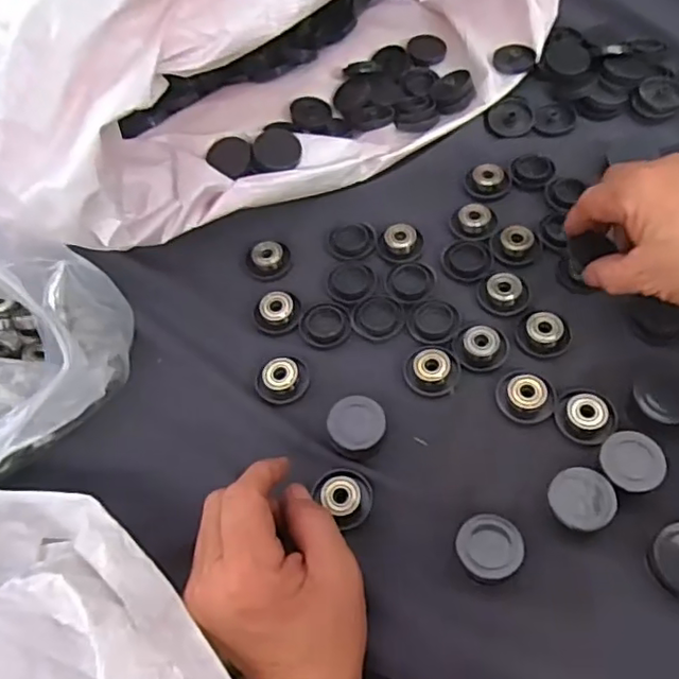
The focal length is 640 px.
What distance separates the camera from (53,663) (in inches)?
11.06

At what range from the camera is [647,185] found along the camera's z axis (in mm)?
318

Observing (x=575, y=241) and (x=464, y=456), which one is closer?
(x=464, y=456)

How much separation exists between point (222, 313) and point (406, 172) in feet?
0.563

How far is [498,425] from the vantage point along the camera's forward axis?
0.371 meters

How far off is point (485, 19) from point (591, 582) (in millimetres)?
441

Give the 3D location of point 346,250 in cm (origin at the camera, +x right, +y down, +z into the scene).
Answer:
(0.5, -6.2, 44.6)

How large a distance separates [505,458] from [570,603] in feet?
0.261

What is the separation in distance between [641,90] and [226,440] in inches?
15.89

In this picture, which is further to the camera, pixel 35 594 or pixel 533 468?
pixel 533 468

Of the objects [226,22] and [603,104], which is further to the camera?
[603,104]

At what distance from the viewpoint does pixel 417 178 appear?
0.468 meters

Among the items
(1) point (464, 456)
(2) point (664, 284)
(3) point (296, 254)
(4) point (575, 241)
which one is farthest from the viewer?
(3) point (296, 254)

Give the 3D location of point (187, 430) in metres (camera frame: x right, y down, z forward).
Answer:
(-0.092, 0.055, 0.386)

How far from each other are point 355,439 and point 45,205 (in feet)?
0.684

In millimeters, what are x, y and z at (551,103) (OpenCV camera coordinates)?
(164, -183, 498)

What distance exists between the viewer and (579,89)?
1.632 feet

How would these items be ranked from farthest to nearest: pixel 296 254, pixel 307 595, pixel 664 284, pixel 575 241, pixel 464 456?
pixel 296 254, pixel 575 241, pixel 464 456, pixel 664 284, pixel 307 595

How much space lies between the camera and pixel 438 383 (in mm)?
389

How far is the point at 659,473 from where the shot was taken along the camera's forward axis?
0.334 meters

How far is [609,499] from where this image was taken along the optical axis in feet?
1.078

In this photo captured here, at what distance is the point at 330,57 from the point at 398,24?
7.0 cm

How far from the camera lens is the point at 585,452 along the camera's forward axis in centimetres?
36.0
